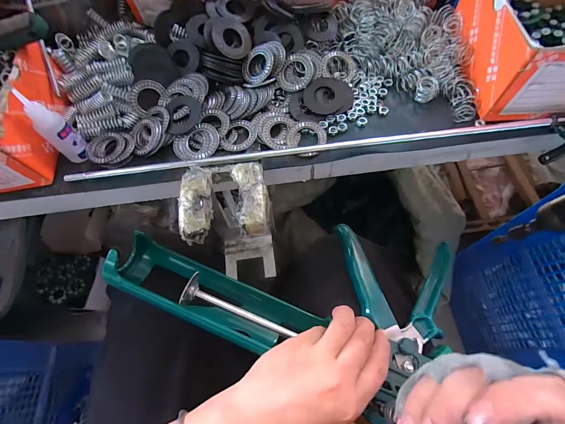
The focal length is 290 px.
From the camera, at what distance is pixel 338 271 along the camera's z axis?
33.8 centimetres

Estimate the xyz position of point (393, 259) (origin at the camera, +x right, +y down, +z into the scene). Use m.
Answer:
(0.234, 0.101, 0.621)

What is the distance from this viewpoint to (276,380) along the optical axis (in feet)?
0.755

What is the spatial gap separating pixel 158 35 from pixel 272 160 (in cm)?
20.1

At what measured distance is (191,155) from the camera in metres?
0.299

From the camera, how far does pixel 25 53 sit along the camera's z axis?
0.291 metres

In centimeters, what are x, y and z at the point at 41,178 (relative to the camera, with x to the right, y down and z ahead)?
(-24.1, -3.3, 29.5)

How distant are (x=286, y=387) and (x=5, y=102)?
33.8 centimetres

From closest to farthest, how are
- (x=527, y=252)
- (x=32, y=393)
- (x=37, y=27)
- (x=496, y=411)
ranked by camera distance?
(x=496, y=411), (x=37, y=27), (x=527, y=252), (x=32, y=393)

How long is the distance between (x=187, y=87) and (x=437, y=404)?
0.338 meters

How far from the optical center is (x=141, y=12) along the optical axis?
361 millimetres

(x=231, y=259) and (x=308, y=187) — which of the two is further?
(x=308, y=187)

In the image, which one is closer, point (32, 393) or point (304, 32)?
point (304, 32)

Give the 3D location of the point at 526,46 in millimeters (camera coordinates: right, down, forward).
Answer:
(199, -135, 239)

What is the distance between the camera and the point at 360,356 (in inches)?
9.55

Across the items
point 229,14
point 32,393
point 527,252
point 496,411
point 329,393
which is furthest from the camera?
point 32,393

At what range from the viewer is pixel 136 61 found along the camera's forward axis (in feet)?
1.022

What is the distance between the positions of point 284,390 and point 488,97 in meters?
0.327

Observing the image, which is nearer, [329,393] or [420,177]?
[329,393]

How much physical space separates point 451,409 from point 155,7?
18.41 inches

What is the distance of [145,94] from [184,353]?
0.285 metres

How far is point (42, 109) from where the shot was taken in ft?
0.883

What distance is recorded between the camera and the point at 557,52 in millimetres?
231
